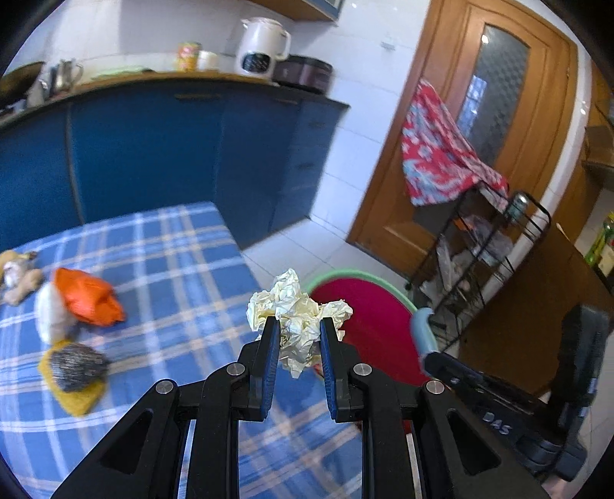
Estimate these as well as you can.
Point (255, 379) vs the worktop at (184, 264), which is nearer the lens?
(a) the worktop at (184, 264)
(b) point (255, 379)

(b) point (255, 379)

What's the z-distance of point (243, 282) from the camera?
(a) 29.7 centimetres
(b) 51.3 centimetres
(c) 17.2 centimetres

(a) 29.7 centimetres

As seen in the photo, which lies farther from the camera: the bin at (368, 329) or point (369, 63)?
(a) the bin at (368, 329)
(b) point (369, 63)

(b) point (369, 63)

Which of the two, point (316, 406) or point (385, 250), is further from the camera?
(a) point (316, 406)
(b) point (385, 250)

(b) point (385, 250)

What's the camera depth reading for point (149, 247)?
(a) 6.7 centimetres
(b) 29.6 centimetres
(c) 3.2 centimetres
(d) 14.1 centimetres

(b) 29.6 centimetres

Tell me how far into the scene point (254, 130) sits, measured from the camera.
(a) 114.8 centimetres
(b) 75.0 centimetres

(b) 75.0 centimetres

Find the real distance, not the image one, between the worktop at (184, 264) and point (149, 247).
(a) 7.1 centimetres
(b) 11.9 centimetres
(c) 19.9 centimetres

(a) 7.1 centimetres

